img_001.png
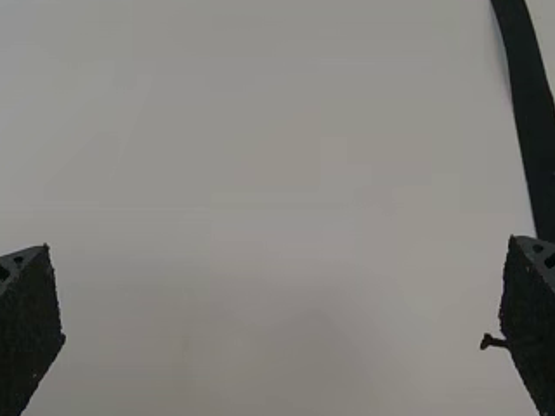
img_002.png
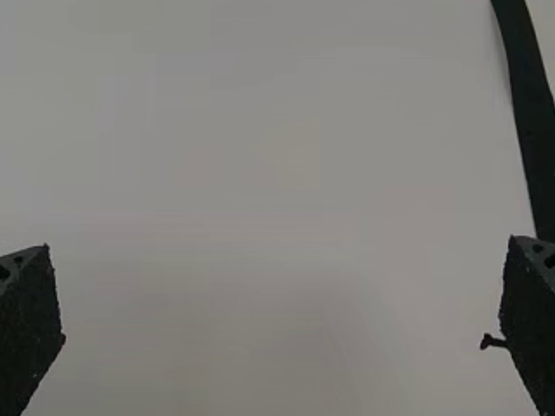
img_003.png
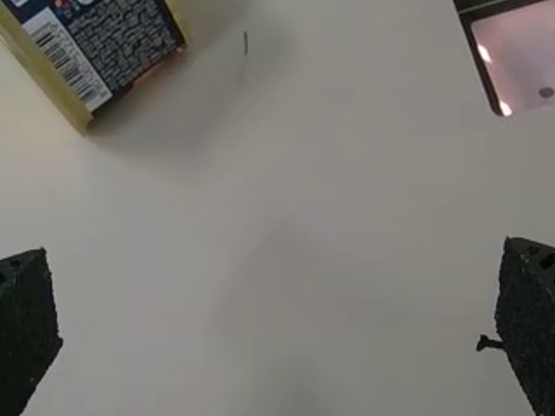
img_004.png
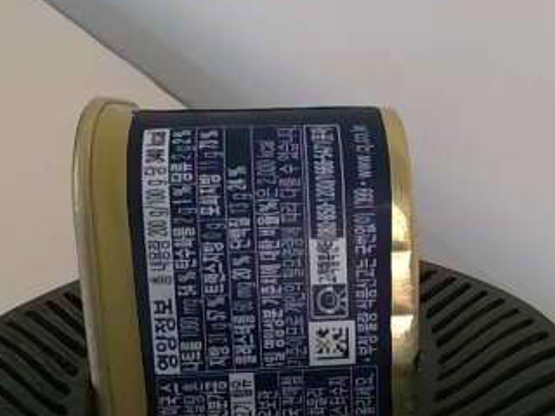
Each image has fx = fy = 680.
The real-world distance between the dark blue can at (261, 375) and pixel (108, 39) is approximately 17.3 in.
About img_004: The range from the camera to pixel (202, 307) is 3.5 in.
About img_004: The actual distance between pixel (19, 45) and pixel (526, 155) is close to 12.2 in.
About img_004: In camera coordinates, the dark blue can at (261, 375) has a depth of 3.5 in.
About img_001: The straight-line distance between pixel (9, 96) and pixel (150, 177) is 4.7 in.
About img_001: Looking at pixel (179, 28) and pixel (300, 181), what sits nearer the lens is pixel (300, 181).
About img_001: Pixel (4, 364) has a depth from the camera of 4.0 in.
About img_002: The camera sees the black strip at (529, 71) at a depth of 16.6 in.
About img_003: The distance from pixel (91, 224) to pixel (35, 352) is 4.4 in.
